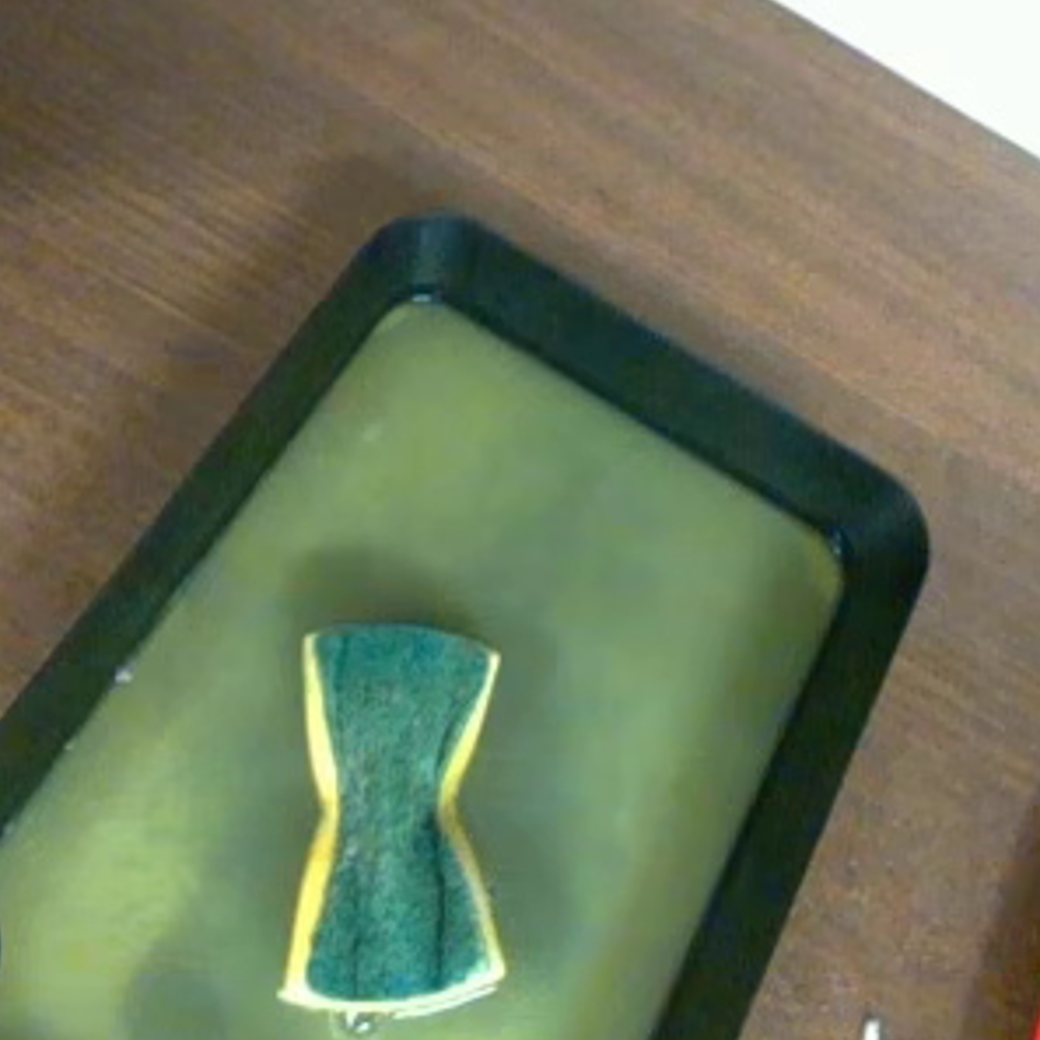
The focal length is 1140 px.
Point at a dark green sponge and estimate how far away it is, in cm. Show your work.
Location: (397, 954)
Opposite edges: (390, 1010), (416, 629)
Size in pixels = sqrt((416 - 390)^2 + (1010 - 629)^2) = 382 px
Actual size ≈ 9.2 cm
Distance from the camera = focal length * actual size / size in pixels = 1140 * 9.2 / 382 = 27.5 cm
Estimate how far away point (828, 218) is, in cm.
43.0
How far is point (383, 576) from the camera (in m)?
0.336
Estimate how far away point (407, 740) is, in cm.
29.3
